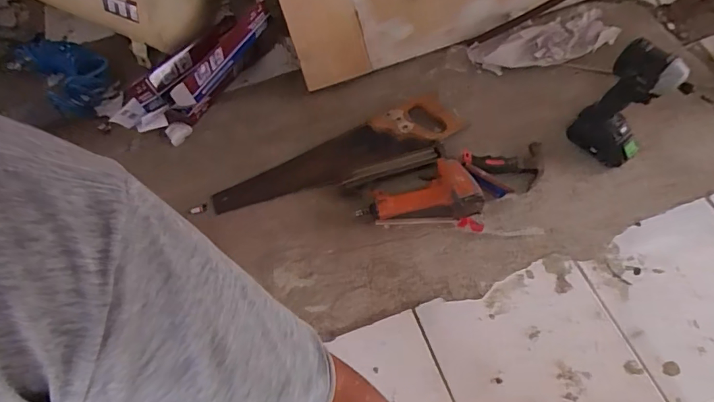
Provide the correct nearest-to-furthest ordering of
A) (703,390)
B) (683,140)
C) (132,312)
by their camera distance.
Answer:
(132,312)
(703,390)
(683,140)

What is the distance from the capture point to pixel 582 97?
0.984 metres

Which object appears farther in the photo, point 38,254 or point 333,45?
point 333,45

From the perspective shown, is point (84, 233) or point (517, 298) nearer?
point (84, 233)

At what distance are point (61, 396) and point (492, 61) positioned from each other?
1026mm

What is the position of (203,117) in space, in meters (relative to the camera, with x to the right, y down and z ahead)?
(-0.347, -0.188, 1.033)

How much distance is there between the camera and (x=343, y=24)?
3.398ft

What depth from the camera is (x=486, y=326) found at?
30.24 inches

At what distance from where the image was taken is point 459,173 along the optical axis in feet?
2.844

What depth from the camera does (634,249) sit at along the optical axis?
2.690 feet

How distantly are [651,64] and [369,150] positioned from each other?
0.516 metres

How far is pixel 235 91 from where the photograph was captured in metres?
1.095

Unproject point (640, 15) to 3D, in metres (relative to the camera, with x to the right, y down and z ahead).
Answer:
(0.714, -0.467, 1.152)

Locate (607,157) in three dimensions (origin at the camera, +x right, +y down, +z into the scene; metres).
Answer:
(0.500, -0.087, 0.911)

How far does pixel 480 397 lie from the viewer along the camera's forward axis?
2.329ft

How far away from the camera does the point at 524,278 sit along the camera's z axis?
80.4 cm

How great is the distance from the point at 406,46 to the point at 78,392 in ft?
3.301

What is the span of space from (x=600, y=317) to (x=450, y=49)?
0.667m

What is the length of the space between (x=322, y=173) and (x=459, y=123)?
1.007ft

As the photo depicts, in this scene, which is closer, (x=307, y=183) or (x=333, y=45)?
(x=307, y=183)

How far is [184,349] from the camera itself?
0.220m

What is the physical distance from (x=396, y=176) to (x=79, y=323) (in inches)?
29.60

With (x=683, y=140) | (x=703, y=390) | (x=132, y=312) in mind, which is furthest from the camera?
(x=683, y=140)
